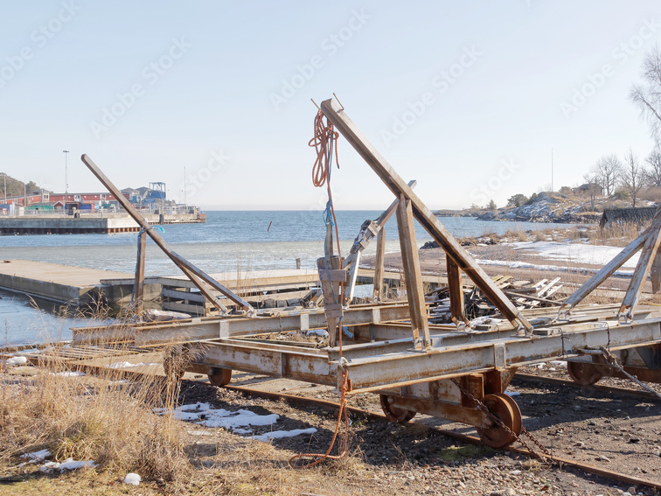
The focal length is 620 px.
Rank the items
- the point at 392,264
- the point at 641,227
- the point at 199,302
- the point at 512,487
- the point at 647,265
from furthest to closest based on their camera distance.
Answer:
the point at 641,227 → the point at 392,264 → the point at 199,302 → the point at 647,265 → the point at 512,487

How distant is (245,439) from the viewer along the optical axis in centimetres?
615

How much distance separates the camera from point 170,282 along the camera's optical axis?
62.3ft

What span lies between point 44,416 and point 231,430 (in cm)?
180

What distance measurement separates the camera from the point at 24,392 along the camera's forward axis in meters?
6.34

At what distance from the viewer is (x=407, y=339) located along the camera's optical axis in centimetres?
618

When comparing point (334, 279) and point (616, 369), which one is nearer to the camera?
point (334, 279)

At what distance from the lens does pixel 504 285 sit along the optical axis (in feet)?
48.5

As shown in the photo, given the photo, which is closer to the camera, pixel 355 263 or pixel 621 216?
pixel 355 263

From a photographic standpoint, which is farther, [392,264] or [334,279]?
[392,264]

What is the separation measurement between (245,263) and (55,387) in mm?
28083

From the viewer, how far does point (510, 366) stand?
18.6 feet

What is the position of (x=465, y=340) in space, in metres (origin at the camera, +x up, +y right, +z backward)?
(-0.96, 1.41, -6.39)

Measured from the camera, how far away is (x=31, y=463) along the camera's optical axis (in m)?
5.15

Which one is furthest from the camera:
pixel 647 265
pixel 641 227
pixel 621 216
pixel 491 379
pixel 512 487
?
pixel 621 216

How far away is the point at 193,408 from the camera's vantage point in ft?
25.0

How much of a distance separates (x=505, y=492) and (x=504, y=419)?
0.92m

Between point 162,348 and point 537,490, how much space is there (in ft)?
16.1

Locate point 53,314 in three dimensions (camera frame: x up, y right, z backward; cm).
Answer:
(-191, -796, -1849)

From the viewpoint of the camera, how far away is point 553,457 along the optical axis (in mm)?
5380

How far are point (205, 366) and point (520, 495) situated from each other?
440cm

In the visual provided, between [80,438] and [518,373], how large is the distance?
6181mm

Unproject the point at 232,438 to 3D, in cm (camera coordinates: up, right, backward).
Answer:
(-187, -96, -620)
